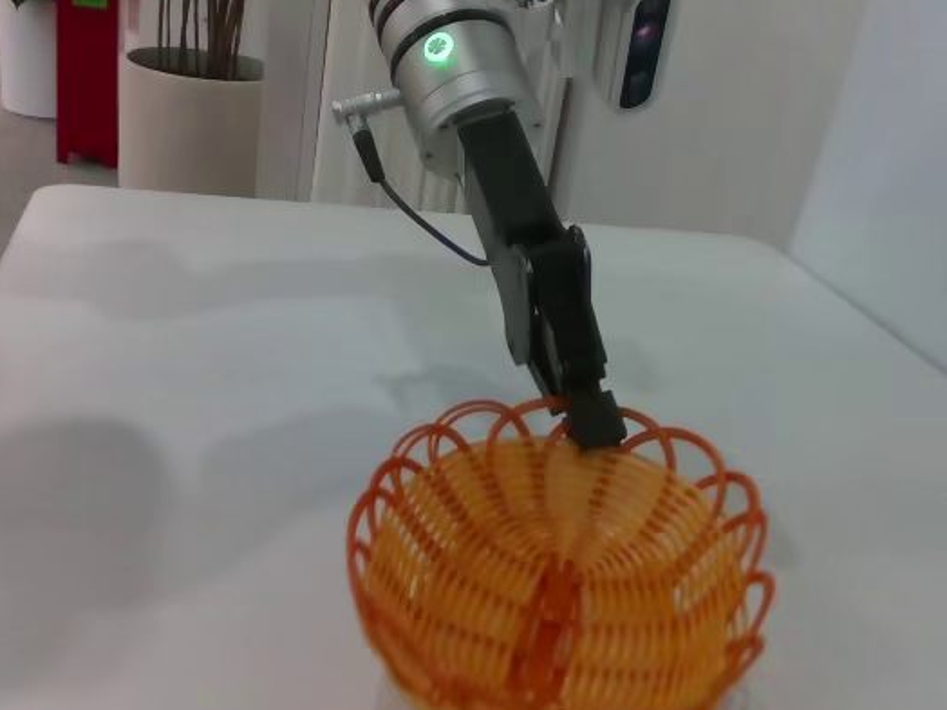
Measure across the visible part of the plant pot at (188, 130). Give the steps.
Physical size ≈ 28.5 cm
Edges: (119, 117), (259, 126)
Size in the image = √((259 - 119)² + (126 - 117)²) = 140 px
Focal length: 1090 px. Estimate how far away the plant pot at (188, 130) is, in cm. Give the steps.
Distance from the camera = focal length · physical size / size in the image = 1090 · 28.5 / 140 = 221.9 cm
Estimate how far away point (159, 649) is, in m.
0.384
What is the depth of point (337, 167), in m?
1.958
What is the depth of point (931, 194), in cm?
74.7
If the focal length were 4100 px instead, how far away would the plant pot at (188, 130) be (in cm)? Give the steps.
Distance from the camera = focal length · physical size / size in the image = 4100 · 28.5 / 140 = 834.6 cm
